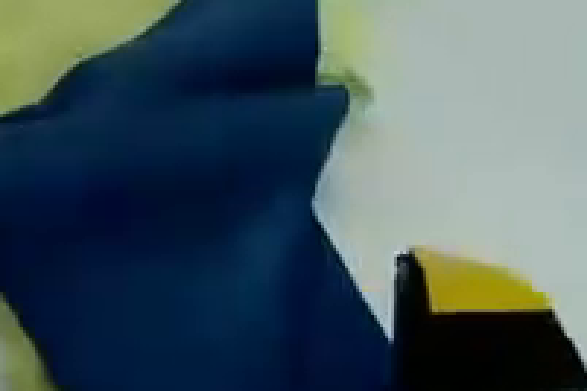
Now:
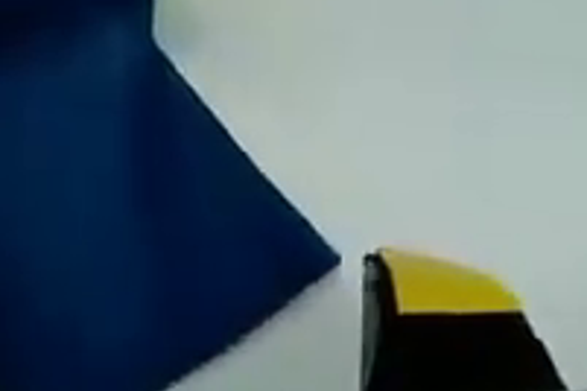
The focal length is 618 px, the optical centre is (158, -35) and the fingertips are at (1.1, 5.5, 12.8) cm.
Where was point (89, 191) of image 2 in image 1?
[244, 357]
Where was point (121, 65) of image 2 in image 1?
[288, 243]
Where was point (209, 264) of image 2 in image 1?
out of view
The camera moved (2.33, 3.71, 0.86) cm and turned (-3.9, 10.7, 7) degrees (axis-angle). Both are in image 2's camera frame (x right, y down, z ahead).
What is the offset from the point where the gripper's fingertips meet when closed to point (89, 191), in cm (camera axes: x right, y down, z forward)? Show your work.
Match in image 1: (244, 357)
Lens distortion: too large to triangulate
Estimated depth: about 13.6 cm
Right of the camera: about -1.6 cm
Down from the camera: about 5.2 cm
From the fingertips = (right, down, depth) - fingertips = (-1.6, 5.2, 13.6) - (1.1, 5.5, 12.8) = (-2.7, -0.3, 0.8) cm
If I closed now, would that point be between the fingertips? maybe
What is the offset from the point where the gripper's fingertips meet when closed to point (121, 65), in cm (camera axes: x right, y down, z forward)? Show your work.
Match in image 1: (288, 243)
Lens distortion: too large to triangulate
Estimated depth: about 15.5 cm
Right of the camera = (x - centre x) * depth / focal length = (121 - 158) * 15.5 / 618 = -0.9 cm
Down from the camera = (y - centre y) * depth / focal length = (65 - (-35)) * 15.5 / 618 = 2.5 cm
From the fingertips = (right, down, depth) - fingertips = (-0.9, 2.5, 15.5) - (1.1, 5.5, 12.8) = (-2.0, -3.0, 2.7) cm
If I closed now, would that point be between the fingertips? no
